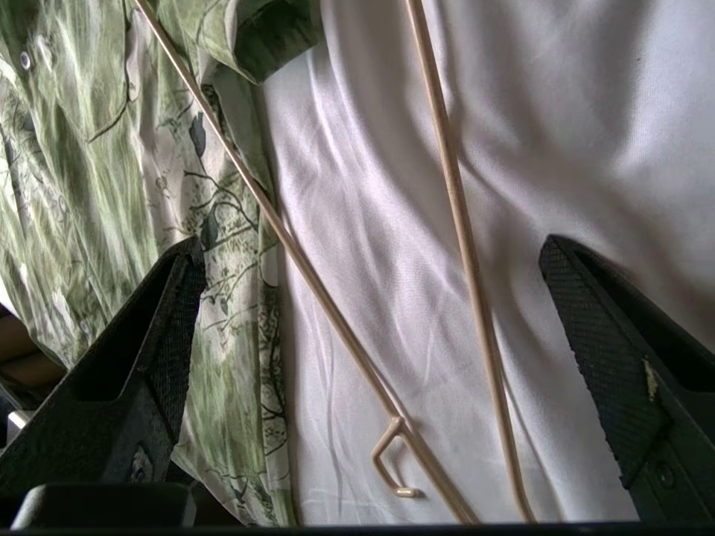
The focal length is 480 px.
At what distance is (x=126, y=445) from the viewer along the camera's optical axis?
0.069 metres

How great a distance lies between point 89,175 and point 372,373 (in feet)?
0.813

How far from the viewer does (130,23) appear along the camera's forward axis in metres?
0.234

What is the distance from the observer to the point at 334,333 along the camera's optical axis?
0.186 metres

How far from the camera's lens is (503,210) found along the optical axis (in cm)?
12.8

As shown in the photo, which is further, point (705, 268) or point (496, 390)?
point (496, 390)

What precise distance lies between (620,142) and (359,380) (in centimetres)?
11.8

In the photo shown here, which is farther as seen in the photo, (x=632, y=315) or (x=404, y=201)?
(x=404, y=201)

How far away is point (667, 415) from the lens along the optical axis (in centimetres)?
7.5

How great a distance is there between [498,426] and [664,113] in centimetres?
9.1

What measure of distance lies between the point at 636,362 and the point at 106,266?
0.320 metres

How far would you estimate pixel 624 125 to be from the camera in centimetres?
10.7

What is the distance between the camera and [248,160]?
18.8cm

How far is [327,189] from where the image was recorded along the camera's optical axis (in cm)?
16.9

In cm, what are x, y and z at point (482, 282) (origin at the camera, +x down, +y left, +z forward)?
(0.4, -3.5, 13.7)

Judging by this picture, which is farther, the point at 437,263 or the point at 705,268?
the point at 437,263

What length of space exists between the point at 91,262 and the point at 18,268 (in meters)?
0.266

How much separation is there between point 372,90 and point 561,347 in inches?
3.54

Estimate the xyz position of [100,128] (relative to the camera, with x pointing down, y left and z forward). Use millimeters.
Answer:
(-81, 150, 273)

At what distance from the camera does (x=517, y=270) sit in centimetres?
13.0

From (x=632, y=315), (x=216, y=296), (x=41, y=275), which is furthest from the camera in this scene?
(x=41, y=275)

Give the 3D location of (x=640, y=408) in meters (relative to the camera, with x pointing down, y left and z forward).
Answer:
(0.024, -0.048, 0.082)

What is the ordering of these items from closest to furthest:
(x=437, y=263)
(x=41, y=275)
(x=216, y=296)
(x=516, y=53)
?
(x=516, y=53)
(x=437, y=263)
(x=216, y=296)
(x=41, y=275)
